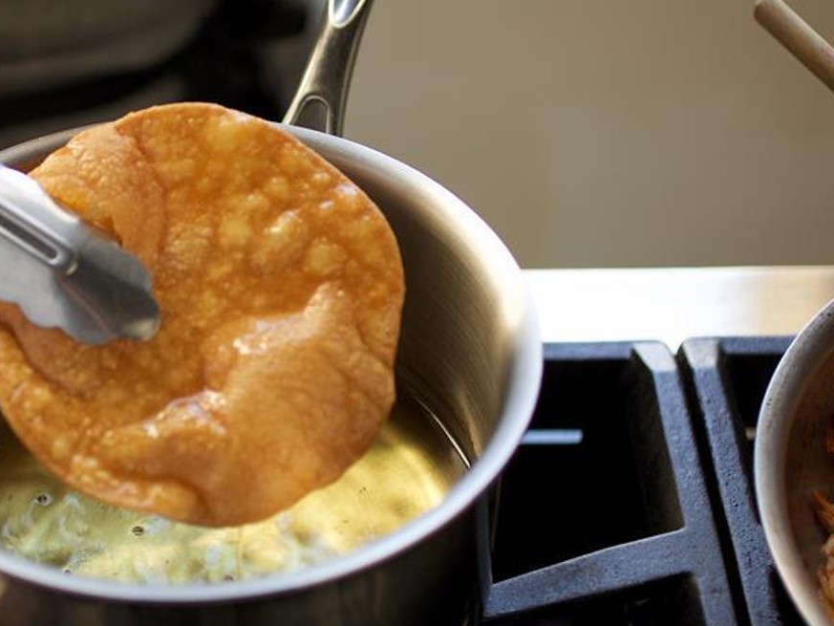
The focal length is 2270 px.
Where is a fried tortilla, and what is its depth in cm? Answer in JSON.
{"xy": [223, 330], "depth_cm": 64.1}
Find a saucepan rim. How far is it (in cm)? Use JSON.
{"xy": [243, 588], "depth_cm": 56.0}
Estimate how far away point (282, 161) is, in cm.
64.9
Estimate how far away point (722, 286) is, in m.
0.818
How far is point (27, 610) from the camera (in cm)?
58.2
